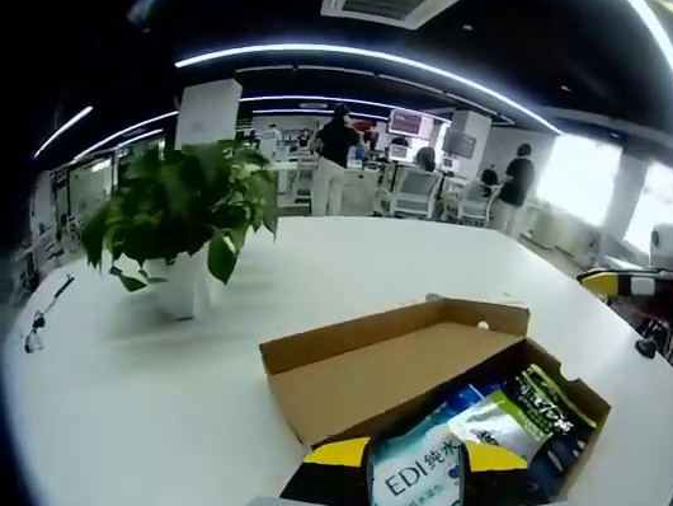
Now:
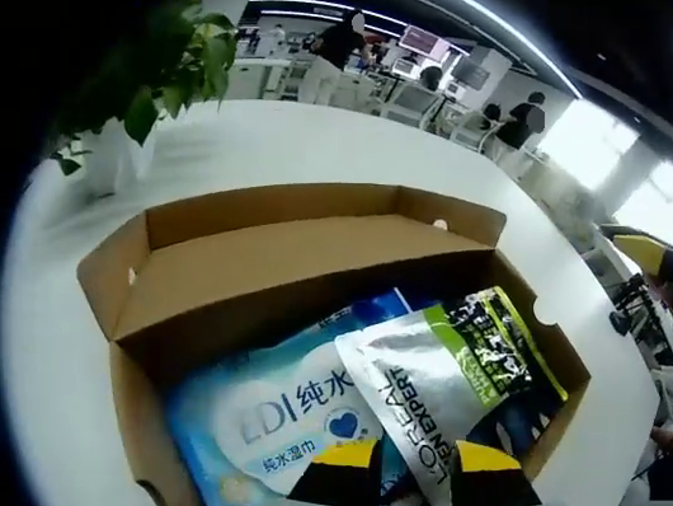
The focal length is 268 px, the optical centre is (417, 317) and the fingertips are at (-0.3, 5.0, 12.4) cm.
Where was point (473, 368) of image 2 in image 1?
[526, 422]
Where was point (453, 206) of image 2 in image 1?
[489, 309]
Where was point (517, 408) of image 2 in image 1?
[560, 440]
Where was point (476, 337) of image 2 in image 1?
[525, 403]
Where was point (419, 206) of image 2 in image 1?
[463, 313]
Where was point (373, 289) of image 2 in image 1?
[457, 387]
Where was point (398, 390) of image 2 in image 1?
[486, 444]
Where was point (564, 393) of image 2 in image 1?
[592, 422]
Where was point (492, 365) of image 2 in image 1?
[538, 417]
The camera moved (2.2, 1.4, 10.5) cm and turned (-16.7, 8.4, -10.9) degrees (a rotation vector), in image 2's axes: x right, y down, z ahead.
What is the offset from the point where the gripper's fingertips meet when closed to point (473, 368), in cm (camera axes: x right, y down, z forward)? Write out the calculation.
Same point in image 1: (526, 422)
Lens distortion: too large to triangulate
Depth by eye ~ 16.1 cm
Right of the camera = (x - centre x) * depth / focal length = (473 - 417) * 16.1 / 268 = 3.4 cm
Down from the camera = (y - centre y) * depth / focal length = (368 - 317) * 16.1 / 268 = 3.1 cm
Offset = (right, down, depth) - fingertips = (3.4, 3.1, 16.1) - (-0.3, 5.0, 12.4) = (3.7, -1.9, 3.7) cm
If I closed now, would that point be between the fingertips? no
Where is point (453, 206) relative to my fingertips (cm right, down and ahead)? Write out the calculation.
Same point in image 1: (489, 309)
Lens distortion: too large to triangulate
Depth by eye ~ 27.3 cm
Right of the camera ~ 4.0 cm
Down from the camera ~ -12.1 cm
Offset = (right, down, depth) - fingertips = (4.0, -12.1, 27.3) - (-0.3, 5.0, 12.4) = (4.3, -17.1, 14.9) cm
If I closed now, would that point be between the fingertips? no
